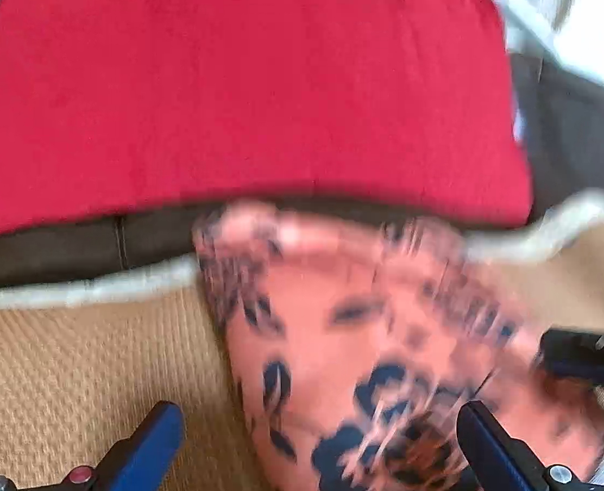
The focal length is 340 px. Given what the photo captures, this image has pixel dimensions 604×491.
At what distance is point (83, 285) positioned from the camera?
29.5 cm

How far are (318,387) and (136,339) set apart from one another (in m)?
0.173

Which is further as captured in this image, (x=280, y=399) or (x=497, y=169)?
(x=497, y=169)

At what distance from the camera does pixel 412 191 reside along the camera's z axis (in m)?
0.421

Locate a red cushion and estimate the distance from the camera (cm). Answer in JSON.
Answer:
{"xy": [238, 87], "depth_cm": 33.9}

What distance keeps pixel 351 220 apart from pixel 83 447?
1.162 feet

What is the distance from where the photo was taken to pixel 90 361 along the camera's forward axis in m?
0.210

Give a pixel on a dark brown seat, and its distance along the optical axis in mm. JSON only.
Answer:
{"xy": [48, 250], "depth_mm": 287}

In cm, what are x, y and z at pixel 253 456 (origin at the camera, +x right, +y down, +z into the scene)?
(-3.2, 12.9, 17.6)

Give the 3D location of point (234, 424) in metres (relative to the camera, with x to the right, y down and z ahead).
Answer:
(-0.046, 0.115, 0.193)

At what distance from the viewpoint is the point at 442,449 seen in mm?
107

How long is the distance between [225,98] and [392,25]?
0.270 meters

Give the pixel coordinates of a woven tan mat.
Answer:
(20, 397)

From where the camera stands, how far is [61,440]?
0.482ft

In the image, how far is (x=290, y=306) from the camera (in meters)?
0.176

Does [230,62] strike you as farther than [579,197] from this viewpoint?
No

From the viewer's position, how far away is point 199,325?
25.9 centimetres

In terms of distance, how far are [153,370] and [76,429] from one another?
0.076m

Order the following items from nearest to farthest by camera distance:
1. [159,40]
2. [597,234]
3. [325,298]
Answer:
[325,298]
[159,40]
[597,234]

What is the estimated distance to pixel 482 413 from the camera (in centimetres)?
8.6
